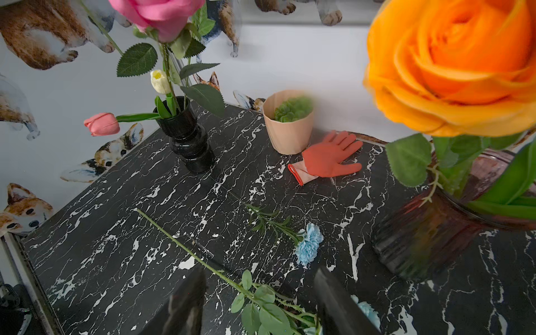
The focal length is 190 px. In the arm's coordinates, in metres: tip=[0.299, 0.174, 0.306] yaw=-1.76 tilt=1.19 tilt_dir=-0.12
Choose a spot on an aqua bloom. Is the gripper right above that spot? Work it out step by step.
Aqua bloom: at (306, 251)
Going straight down, the gripper lands at: (288, 324)
Error right in the image ≈ 0.040 m
Error up in the image ≈ 0.095 m
Image right, in the arm's axes = (cos(yaw), sin(yaw)) = (cos(-1.76), sin(-1.76)) = (-0.188, -0.982)
Image up, in the arm's axes = (-sin(yaw), cos(yaw)) = (0.982, -0.188)
Move = error right × image right + error up × image up = 0.040 × (-0.188, -0.982) + 0.095 × (0.982, -0.188) = (0.086, -0.057) m
New position = tip + move = (0.299, 0.174) + (0.086, -0.057) = (0.385, 0.117) m
Length of the move = √(0.086² + (-0.057)²) = 0.103 m
Lined up (within 0.02 m)? 0.103 ≥ 0.02, so no
